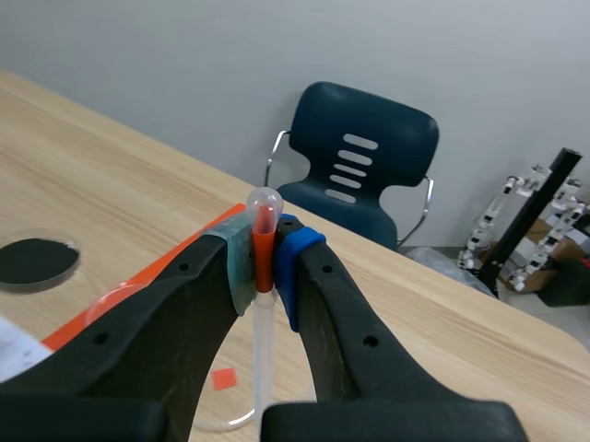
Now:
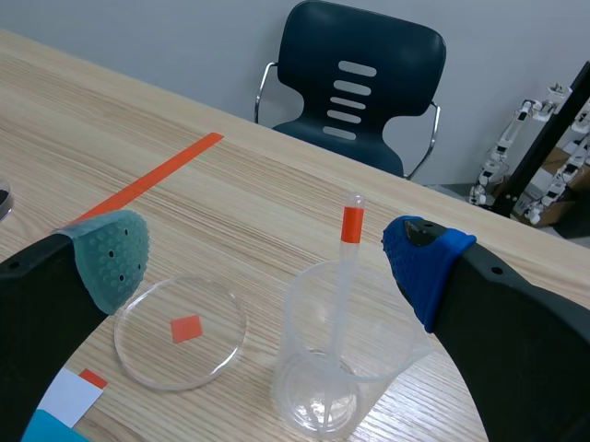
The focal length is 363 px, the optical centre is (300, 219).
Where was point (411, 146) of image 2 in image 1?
[405, 213]
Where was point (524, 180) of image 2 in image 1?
[508, 247]
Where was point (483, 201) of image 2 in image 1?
[471, 265]
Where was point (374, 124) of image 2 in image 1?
[373, 190]
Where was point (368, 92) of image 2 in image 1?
[369, 162]
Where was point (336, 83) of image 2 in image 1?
[340, 152]
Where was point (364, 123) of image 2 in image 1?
[364, 189]
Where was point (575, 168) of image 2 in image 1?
[555, 241]
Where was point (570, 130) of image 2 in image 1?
[550, 206]
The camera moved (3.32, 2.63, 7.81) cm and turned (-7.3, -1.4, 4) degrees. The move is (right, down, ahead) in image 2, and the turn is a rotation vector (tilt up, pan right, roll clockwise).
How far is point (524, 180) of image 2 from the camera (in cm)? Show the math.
In image 1: (508, 247)
Lens distortion: small
With the camera's turn undone = (508, 247) rotated by (7.3, 1.4, -4) degrees = (520, 186)
Disparity in y = 186 − 180 = 6 px, too small to triangulate
Depth ≈ 154.5 cm
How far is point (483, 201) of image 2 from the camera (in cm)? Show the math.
In image 1: (471, 265)
Lens distortion: small
With the camera's turn undone = (471, 265) rotated by (7.3, 1.4, -4) degrees = (482, 206)
Disparity in y = 206 − 201 = 5 px, too small to triangulate
Depth ≈ 163.9 cm
